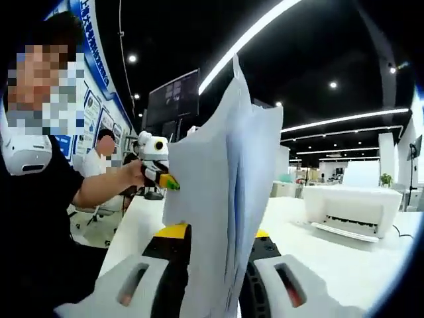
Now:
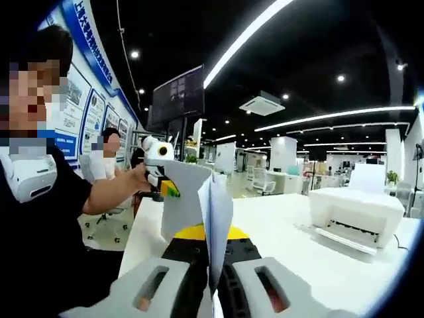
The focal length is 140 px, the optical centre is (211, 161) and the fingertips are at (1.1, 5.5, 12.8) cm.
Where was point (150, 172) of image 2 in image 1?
[147, 166]
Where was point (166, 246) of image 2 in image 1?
[147, 244]
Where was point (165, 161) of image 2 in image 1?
[161, 155]
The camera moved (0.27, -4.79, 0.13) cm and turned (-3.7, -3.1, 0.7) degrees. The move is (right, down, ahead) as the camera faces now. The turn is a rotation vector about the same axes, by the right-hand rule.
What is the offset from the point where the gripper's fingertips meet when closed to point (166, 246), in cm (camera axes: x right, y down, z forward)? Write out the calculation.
In image 1: (147, 244)
Lens distortion: too large to triangulate
Depth ~ 29.4 cm
Right of the camera ~ -11.4 cm
Down from the camera ~ 21.8 cm
Offset = (right, down, depth) - fingertips = (-11.4, 21.8, 29.4) - (1.1, 5.5, 12.8) = (-12.5, 16.3, 16.6) cm
Between the fingers? no
